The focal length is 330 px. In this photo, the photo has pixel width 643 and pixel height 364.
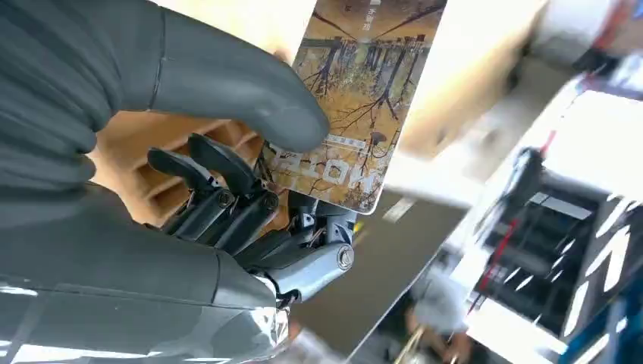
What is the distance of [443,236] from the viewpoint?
0.499 metres

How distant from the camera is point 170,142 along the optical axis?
1.039 ft

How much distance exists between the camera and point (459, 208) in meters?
0.551

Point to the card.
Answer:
(356, 98)

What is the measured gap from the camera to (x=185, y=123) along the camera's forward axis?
34.7 centimetres

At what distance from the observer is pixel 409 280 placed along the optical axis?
1.451 ft
